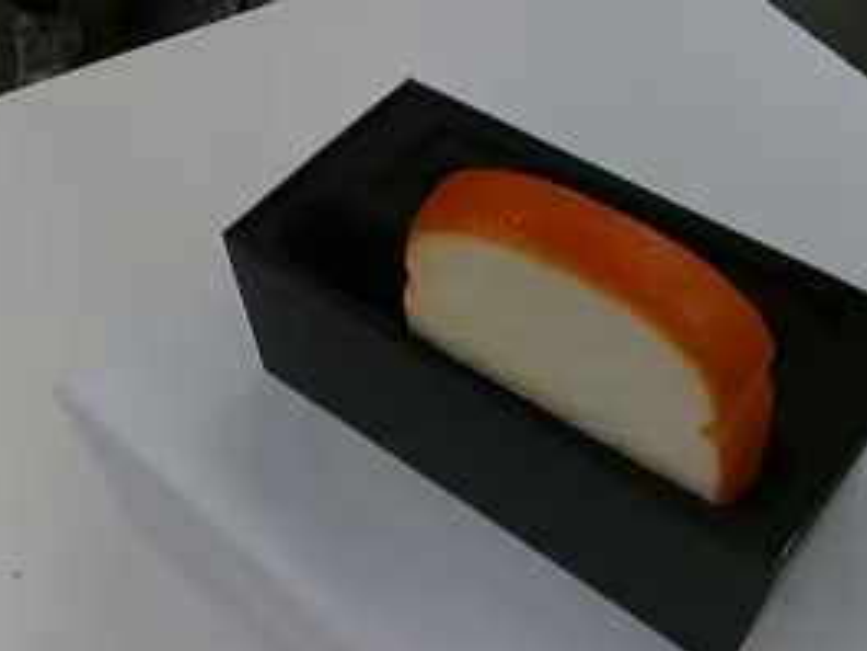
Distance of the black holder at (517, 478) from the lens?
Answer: about 30.1 centimeters
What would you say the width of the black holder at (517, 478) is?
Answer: about 11.6 centimeters
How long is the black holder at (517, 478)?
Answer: about 19.1 centimeters
